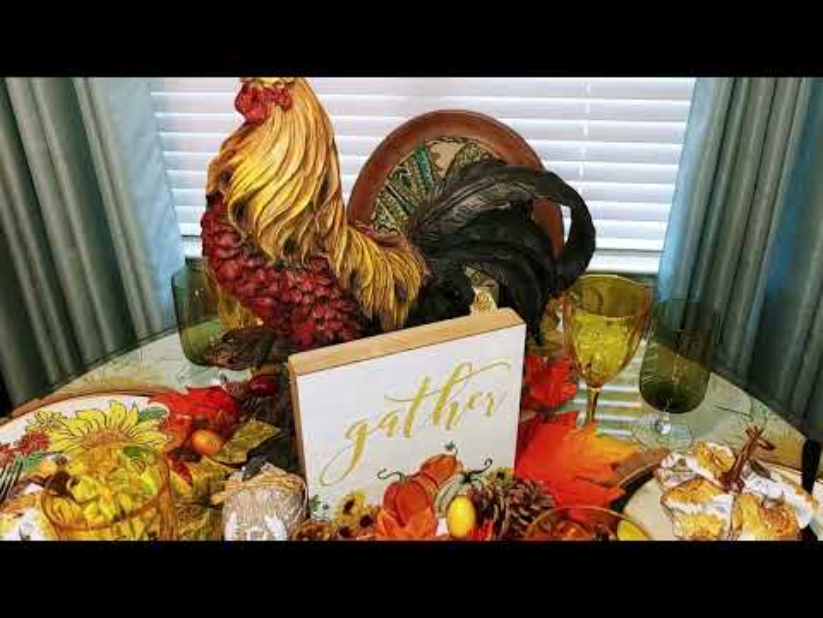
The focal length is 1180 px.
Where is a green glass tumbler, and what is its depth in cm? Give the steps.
Location: (196, 311)
Edges: (191, 261), (203, 364)
Span in the image = sqrt((203 - 191)^2 + (364 - 261)^2) = 104 px
Physical span ≈ 11.7 cm
Depth = focal length * physical span / span in the image = 1180 * 11.7 / 104 = 132.8 cm
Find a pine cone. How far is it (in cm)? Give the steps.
Location: (525, 505)
Edges: (511, 538), (534, 481)
Span in the image = sqrt((534 - 511)^2 + (538 - 481)^2) = 61 px
Physical span ≈ 5.8 cm
Depth = focal length * physical span / span in the image = 1180 * 5.8 / 61 = 112.2 cm
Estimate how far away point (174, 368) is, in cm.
133.1
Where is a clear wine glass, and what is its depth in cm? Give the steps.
Location: (674, 369)
Edges: (659, 447), (690, 299)
Span in the image = sqrt((690 - 659)^2 + (447 - 299)^2) = 151 px
Physical span ≈ 16.0 cm
Depth = focal length * physical span / span in the image = 1180 * 16.0 / 151 = 125.0 cm
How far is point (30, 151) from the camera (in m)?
1.521
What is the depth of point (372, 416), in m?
1.056
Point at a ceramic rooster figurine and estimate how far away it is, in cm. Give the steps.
Location: (357, 263)
Edges: (206, 212), (587, 263)
Span in the image = sqrt((587 - 206)^2 + (263 - 212)^2) = 384 px
Physical span ≈ 35.9 cm
Depth = focal length * physical span / span in the image = 1180 * 35.9 / 384 = 110.3 cm
